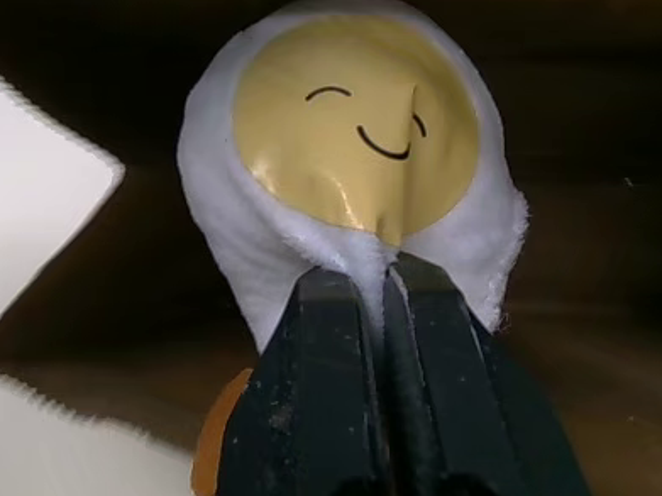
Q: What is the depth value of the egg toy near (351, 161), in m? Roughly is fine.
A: 0.10m.
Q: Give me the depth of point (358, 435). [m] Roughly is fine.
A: 0.06m.
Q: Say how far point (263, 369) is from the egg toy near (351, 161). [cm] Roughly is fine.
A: 4cm.
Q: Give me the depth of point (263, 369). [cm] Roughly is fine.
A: 7cm.
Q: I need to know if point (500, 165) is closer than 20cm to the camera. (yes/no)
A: Yes.
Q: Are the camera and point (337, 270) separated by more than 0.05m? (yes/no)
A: Yes.
